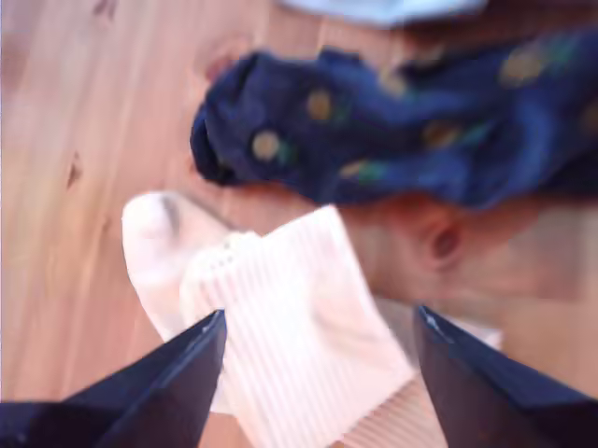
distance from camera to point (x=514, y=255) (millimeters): 185
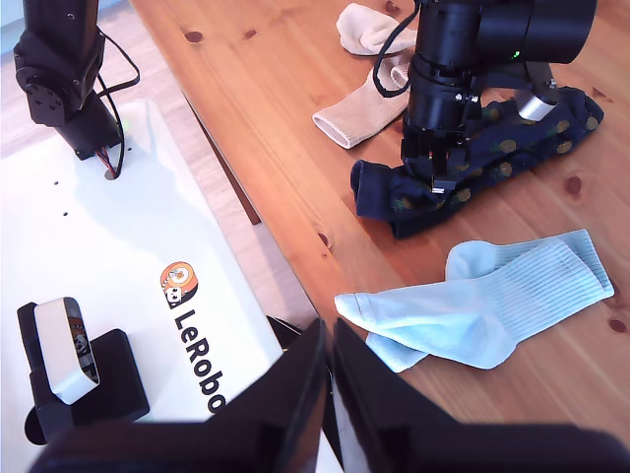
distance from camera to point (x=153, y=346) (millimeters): 419
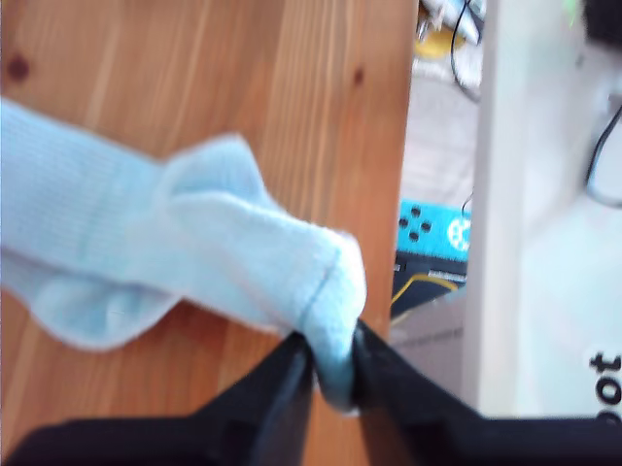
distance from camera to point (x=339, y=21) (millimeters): 277
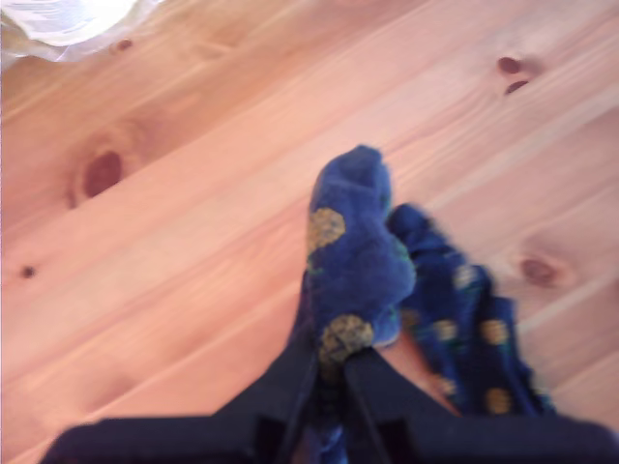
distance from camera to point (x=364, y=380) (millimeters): 92
